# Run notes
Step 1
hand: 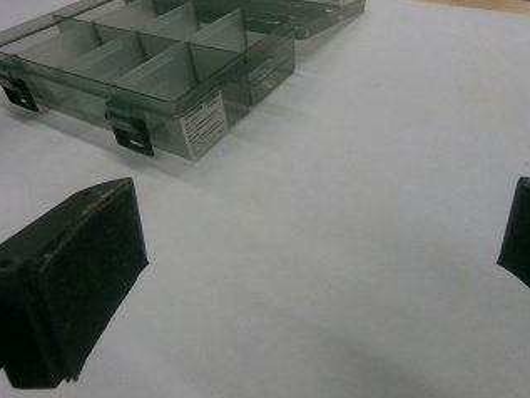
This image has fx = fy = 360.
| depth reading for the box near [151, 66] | 23.1cm |
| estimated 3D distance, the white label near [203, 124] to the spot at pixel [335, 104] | 9.5cm |
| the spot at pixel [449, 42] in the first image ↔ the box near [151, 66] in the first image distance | 24.2cm |
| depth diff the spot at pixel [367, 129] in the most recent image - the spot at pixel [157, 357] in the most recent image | 8.4cm |
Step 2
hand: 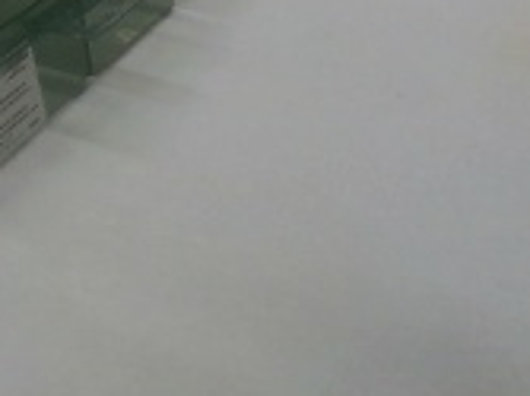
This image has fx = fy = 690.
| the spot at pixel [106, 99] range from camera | 24.9cm |
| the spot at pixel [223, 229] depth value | 20.0cm |
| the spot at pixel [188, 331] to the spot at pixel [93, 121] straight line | 9.9cm |
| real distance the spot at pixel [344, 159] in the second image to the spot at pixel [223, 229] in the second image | 4.9cm |
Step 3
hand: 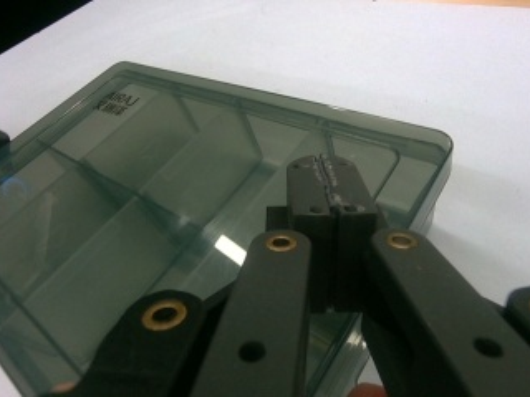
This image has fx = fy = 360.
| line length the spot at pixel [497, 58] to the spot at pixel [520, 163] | 8.6cm |
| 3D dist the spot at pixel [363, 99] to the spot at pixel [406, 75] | 3.4cm |
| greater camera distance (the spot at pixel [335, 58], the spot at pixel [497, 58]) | the spot at pixel [335, 58] |
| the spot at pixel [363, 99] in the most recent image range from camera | 21.3cm |
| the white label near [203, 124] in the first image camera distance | 21.4cm |
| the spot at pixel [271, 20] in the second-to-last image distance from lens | 29.1cm |
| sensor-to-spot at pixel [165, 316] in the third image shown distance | 6.1cm |
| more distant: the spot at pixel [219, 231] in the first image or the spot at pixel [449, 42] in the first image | the spot at pixel [449, 42] in the first image |
